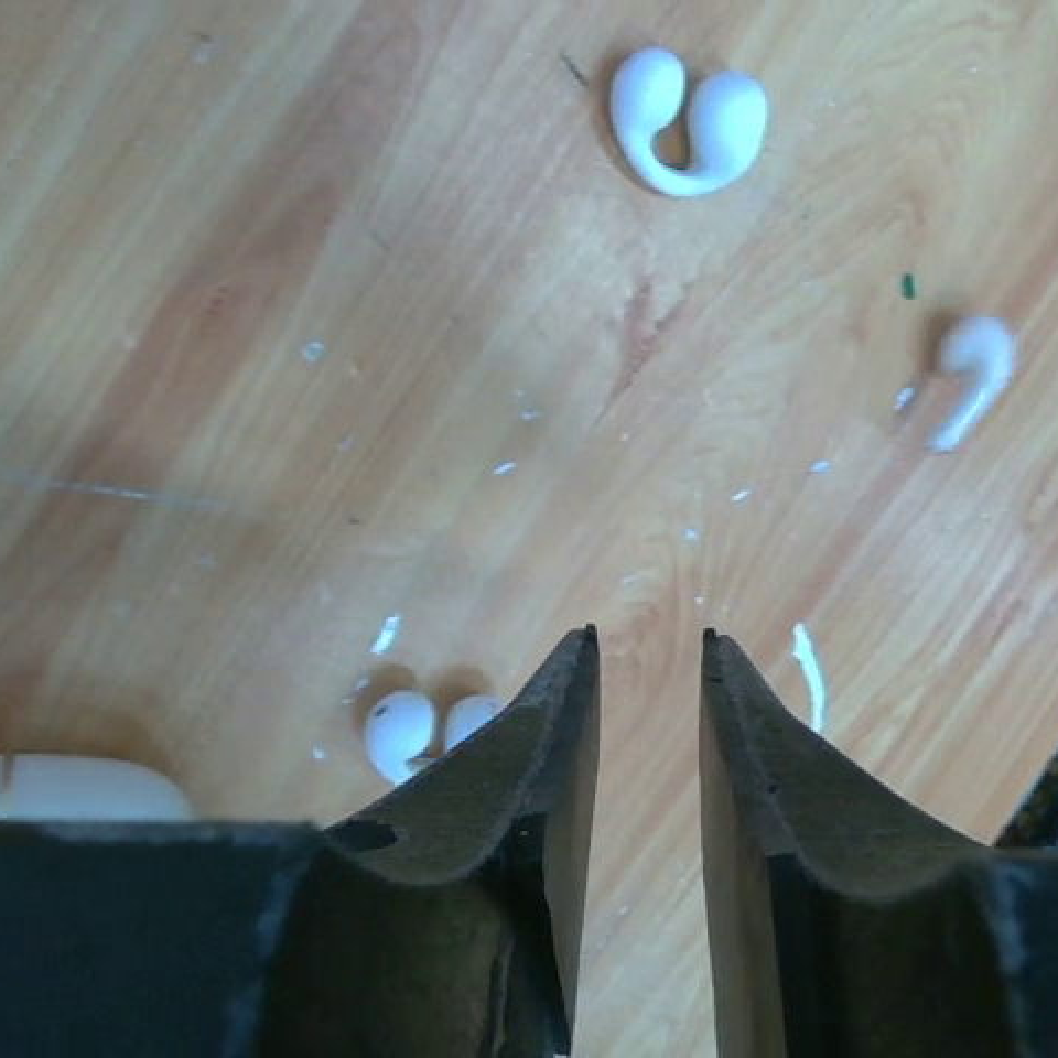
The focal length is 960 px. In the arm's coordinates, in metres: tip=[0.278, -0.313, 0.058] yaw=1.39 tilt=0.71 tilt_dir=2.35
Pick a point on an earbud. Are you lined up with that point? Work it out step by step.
Earbud: at (728, 115)
Spot straight below the gripper: (544, 555)
Error right in the image ≈ 0.029 m
Error up in the image ≈ 0.081 m
Image right, in the arm's axes = (cos(yaw), sin(yaw)) = (cos(1.39), sin(1.39)) = (0.180, 0.984)
Image up, in the arm's axes = (-sin(yaw), cos(yaw)) = (-0.984, 0.180)
Move = error right × image right + error up × image up = 0.029 × (0.180, 0.984) + 0.081 × (-0.984, 0.180) = (-0.074, 0.043) m
Goal = tip + move = (0.278, -0.313) + (-0.074, 0.043) = (0.204, -0.270) m
Length of the move = √((-0.074)² + 0.043²) = 0.086 m
Lined up (within 0.02 m)? 0.086 ≥ 0.02, so no
